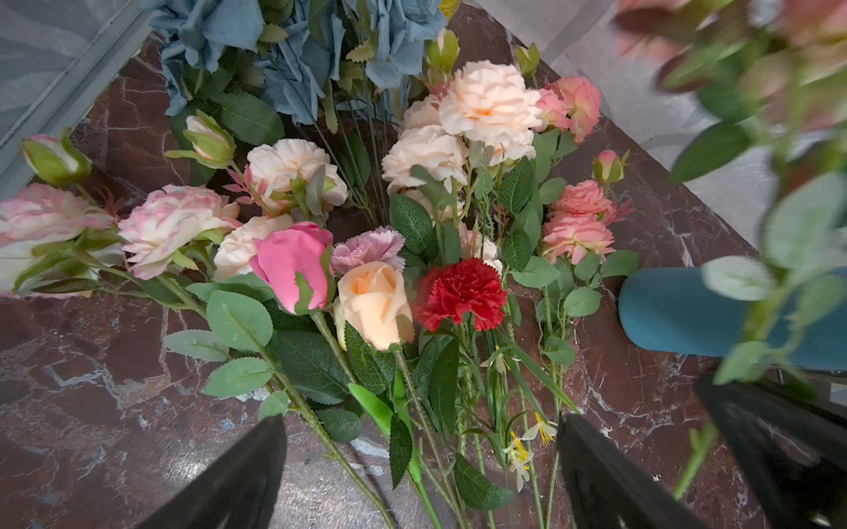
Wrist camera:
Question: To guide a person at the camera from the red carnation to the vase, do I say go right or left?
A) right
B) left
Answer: A

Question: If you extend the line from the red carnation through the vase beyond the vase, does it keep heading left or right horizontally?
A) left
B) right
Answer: B

